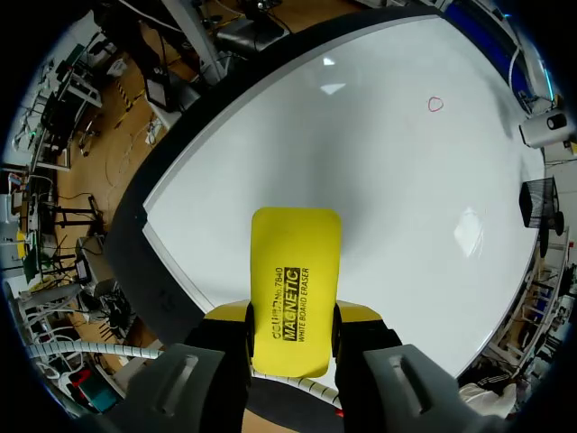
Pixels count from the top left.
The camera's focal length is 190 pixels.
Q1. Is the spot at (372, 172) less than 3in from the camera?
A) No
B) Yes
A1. A) No

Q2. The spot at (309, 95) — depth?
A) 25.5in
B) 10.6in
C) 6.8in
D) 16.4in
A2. C) 6.8in

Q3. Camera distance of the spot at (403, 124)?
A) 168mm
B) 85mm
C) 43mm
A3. A) 168mm

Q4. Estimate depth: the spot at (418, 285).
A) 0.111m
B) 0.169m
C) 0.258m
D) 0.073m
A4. B) 0.169m

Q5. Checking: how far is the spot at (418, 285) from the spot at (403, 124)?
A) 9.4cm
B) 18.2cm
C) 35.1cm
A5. B) 18.2cm

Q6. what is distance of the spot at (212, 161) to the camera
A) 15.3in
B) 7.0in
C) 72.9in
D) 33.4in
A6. B) 7.0in

